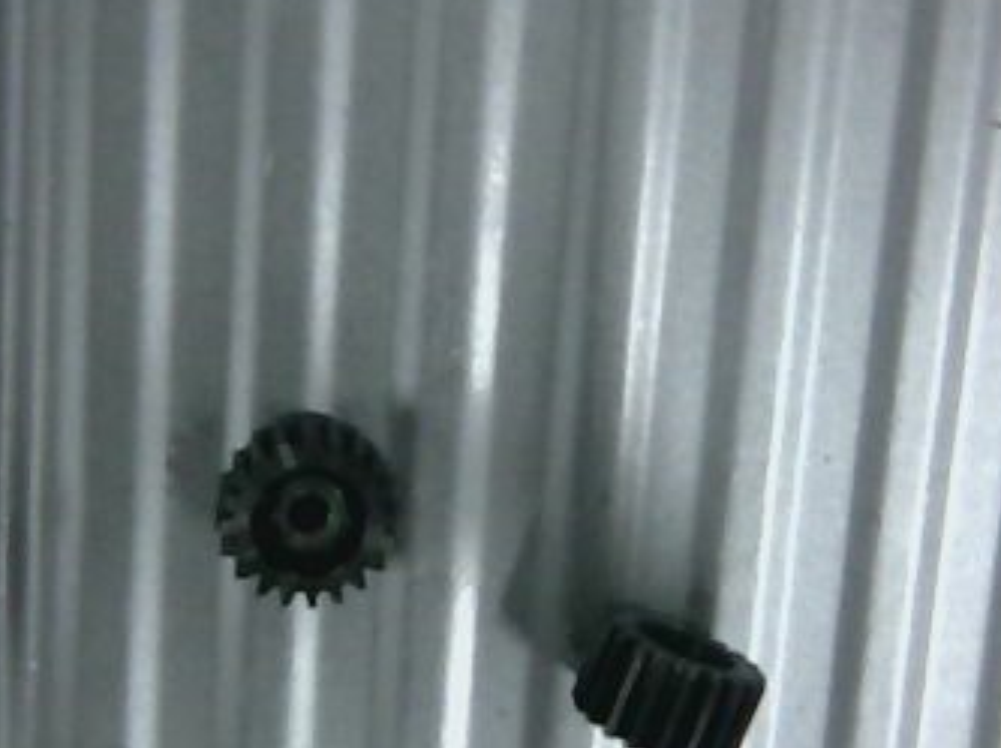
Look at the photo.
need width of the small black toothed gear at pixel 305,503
0.8in.
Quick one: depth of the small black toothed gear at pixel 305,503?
6.6in.
